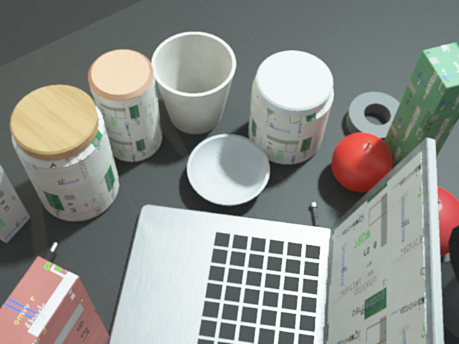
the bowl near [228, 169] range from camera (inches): 27.5
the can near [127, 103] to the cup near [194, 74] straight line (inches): 5.8
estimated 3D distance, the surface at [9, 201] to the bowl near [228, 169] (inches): 9.3
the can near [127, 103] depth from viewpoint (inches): 24.0
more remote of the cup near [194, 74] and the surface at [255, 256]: cup near [194, 74]
